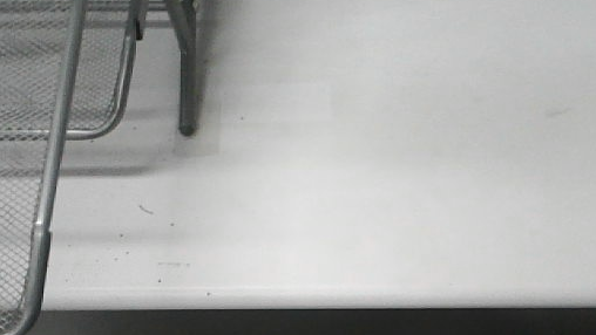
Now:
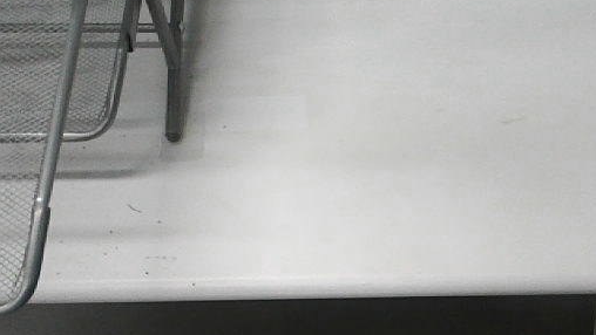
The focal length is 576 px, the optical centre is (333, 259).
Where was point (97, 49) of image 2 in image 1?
[105, 29]
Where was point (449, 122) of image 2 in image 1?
[488, 115]
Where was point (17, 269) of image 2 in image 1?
[22, 275]
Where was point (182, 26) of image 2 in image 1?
[196, 4]
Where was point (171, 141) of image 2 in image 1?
[185, 134]
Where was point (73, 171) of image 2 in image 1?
[80, 168]
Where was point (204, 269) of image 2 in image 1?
[221, 278]
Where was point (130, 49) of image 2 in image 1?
[139, 37]
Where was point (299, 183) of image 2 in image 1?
[323, 182]
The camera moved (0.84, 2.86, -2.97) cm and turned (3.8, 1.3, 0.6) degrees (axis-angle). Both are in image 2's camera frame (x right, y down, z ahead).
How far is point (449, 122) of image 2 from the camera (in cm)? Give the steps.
Same point in image 1: (488, 115)
Lens distortion: small
Corrected for the turn = (488, 115) rotated by (-3.8, -1.3, -0.6) degrees = (471, 154)
Disparity in y = 154 − 122 = 32 px
Pixels from centre = 154 − 259 = -105 px
Depth = (focal length × move down − pixels from centre × move ahead) ÷ disparity = (576 × 2.86 − (-105) × (-2.97)) ÷ 32 = (1647.36 − 311.85) ÷ 32 = 1335.51 ÷ 32 = 41.7 cm
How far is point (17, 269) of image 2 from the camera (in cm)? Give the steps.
Same point in image 1: (22, 275)
Lens distortion: small
Corrected for the turn = (22, 275) rotated by (-3.8, -1.3, -0.6) degrees = (4, 317)
Disparity in y = 317 − 269 = 48 px
Pixels from centre = 317 − 259 = 58 px
Depth = (focal length × move down − pixels from centre × move ahead) ÷ disparity = (576 × 2.86 − 58 × (-2.97)) ÷ 48 = (1647.36 − (-172.26)) ÷ 48 = 1819.62 ÷ 48 = 37.9 cm
